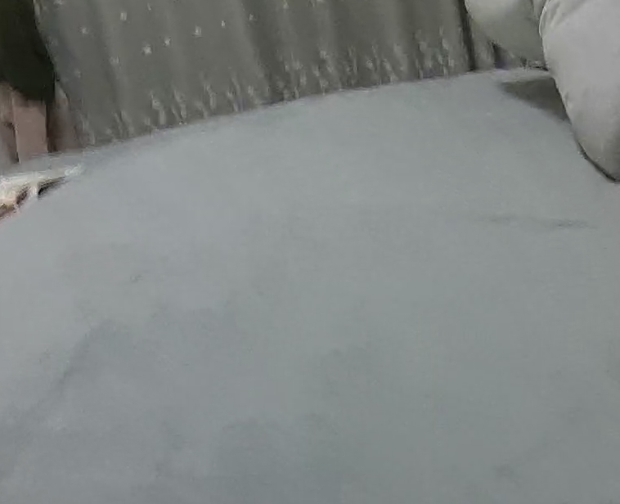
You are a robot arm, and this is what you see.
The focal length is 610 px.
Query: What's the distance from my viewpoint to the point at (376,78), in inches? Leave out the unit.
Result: 92.3
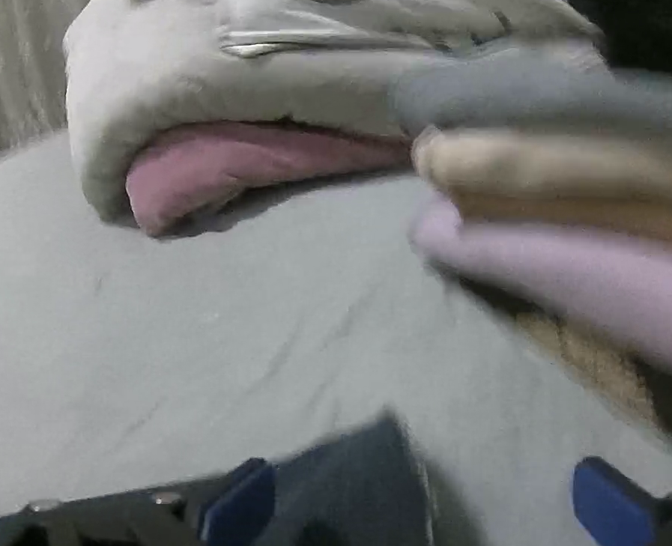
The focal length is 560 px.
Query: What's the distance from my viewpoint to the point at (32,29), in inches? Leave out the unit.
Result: 76.4
